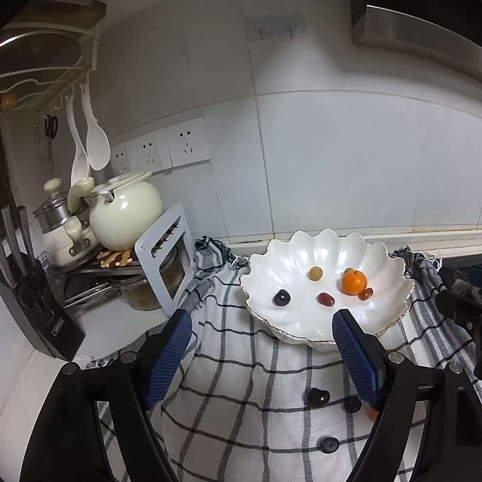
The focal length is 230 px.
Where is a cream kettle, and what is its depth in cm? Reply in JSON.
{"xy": [125, 213], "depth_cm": 34.2}
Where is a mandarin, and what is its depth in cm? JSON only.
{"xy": [353, 282], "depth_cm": 37.2}
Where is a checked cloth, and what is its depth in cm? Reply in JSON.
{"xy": [250, 371], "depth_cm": 29.5}
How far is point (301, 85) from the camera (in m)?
0.336
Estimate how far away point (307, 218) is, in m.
0.484
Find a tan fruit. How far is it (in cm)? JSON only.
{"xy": [315, 273], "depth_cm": 42.7}
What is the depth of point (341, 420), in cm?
21.0
